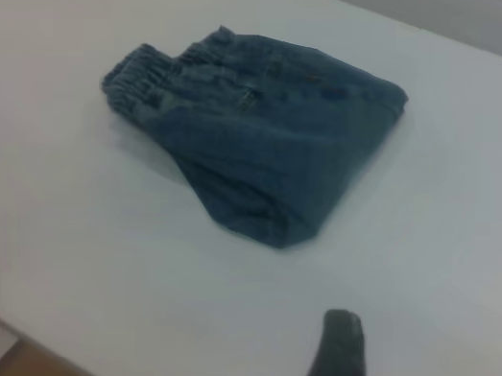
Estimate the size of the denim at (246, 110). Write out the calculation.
Real size ≈ 23.2 cm
Endpoints: (169, 56), (348, 183)
Size in the image = sqrt((348 - 169)^2 + (183 - 56)^2) = 219 px
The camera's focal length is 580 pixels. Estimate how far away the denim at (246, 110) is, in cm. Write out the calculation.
Depth = focal length * real size / size in the image = 580 * 23.2 / 219 = 61.4 cm
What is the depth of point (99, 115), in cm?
63.3
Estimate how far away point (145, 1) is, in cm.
77.5
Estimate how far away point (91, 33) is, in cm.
72.3
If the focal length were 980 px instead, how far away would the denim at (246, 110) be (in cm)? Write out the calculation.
Depth = focal length * real size / size in the image = 980 * 23.2 / 219 = 103.8 cm
